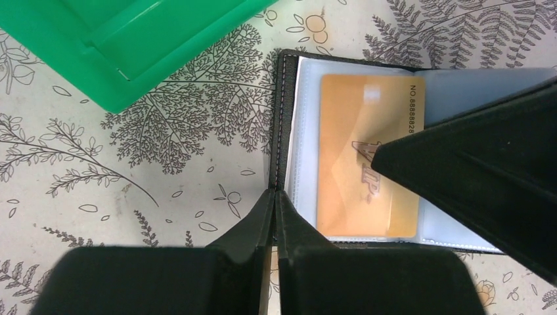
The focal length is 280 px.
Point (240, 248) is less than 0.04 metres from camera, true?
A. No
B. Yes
A. No
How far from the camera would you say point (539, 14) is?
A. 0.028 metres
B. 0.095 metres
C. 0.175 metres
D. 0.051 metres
C. 0.175 metres
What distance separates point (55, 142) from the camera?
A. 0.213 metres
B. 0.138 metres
B. 0.138 metres
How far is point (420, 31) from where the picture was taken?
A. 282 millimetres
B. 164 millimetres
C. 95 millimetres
B. 164 millimetres
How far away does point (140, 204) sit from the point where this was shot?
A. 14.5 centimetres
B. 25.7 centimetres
A. 14.5 centimetres
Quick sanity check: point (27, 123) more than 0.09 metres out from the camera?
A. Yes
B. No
A. Yes
